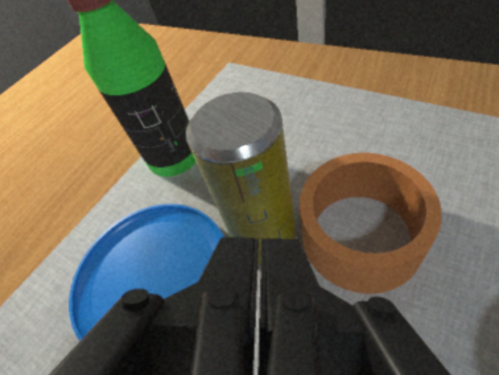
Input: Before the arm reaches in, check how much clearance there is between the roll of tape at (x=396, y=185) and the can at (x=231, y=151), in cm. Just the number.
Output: 0.5
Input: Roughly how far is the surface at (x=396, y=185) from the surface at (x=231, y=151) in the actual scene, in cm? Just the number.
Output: 15.4
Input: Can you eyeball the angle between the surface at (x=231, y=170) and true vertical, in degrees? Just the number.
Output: 0
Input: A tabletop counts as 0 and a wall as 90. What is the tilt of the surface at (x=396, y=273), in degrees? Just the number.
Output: 90
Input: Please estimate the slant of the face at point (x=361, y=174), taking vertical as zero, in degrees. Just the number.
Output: 0
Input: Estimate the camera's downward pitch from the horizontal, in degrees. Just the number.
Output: 52
